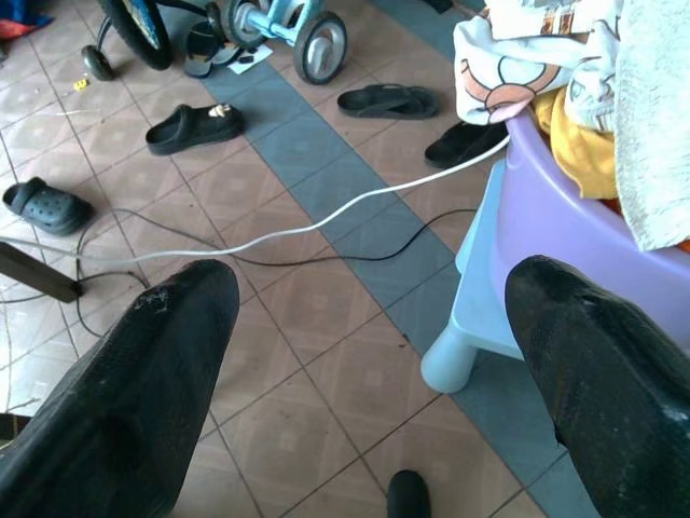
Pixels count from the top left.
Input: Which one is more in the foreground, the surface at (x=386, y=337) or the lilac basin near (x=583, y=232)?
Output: lilac basin near (x=583, y=232)
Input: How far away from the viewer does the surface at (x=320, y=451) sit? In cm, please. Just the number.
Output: 76.8
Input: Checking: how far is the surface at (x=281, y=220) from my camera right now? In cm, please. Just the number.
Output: 97.1
